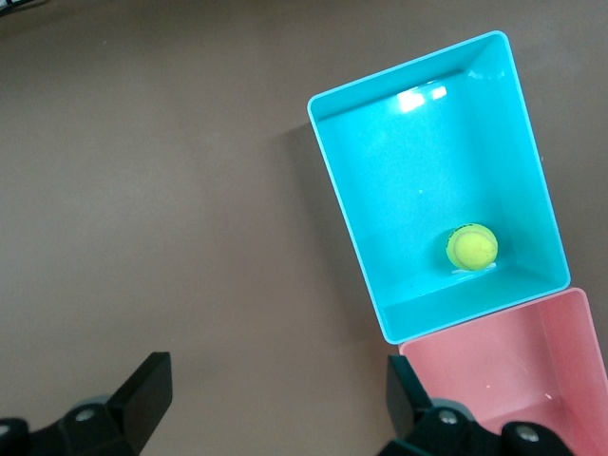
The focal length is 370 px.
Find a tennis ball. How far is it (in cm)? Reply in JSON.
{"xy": [471, 249], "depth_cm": 49.0}
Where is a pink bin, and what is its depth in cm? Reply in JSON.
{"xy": [571, 342], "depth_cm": 51.0}
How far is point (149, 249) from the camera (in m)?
0.552
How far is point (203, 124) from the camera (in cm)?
52.7
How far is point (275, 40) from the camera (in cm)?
51.2
